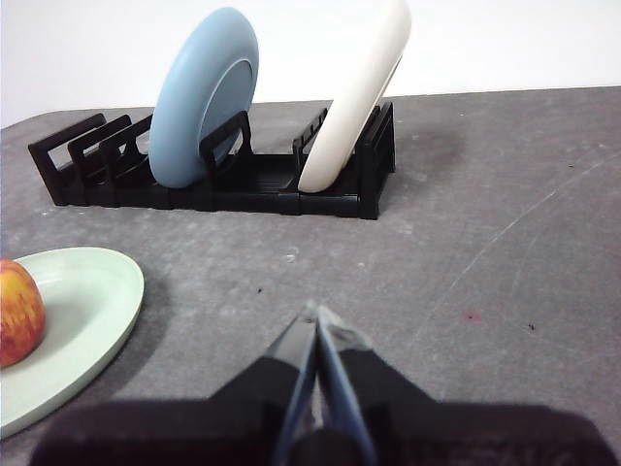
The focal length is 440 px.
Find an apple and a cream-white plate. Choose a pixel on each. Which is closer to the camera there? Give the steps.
Apple: pixel (17, 314), depth ≈ 29.3 cm
Cream-white plate: pixel (354, 91), depth ≈ 33.9 cm
Comparison: 29.3 < 33.9
Closer: apple
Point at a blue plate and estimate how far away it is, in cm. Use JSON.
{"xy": [201, 98], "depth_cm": 40.0}
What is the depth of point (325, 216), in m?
0.438
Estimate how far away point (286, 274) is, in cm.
36.5
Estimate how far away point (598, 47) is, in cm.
64.2
